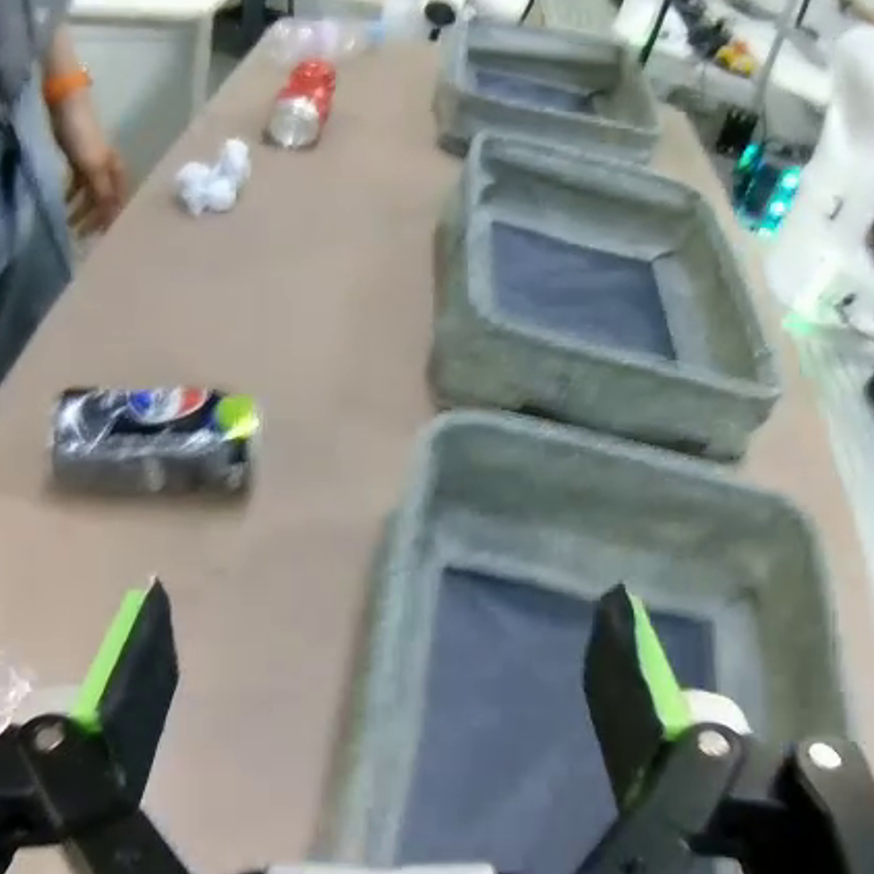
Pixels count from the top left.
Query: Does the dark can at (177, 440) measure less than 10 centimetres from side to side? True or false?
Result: True
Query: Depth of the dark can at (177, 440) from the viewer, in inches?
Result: ~14.9 inches
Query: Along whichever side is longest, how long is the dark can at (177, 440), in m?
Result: ~0.107 metres
